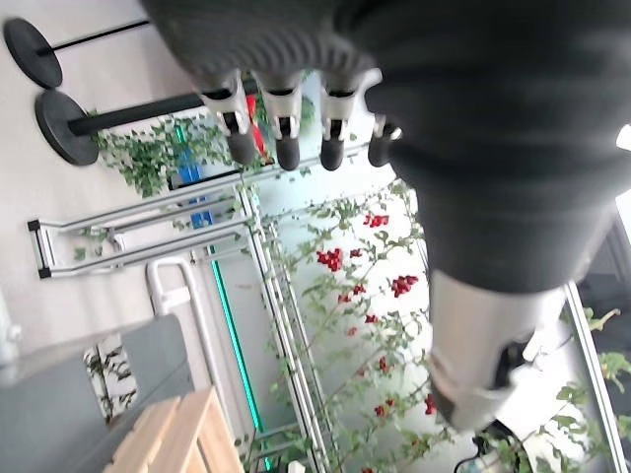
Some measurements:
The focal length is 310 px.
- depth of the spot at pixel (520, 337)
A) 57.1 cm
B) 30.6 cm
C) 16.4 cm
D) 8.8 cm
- D)
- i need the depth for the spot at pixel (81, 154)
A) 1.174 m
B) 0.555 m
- A)
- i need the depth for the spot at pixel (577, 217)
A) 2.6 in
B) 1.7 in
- A)
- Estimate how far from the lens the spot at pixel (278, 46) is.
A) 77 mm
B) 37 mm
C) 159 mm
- A)
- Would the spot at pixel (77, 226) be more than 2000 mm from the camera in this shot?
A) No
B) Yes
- A)
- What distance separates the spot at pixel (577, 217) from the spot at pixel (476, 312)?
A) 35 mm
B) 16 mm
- A)
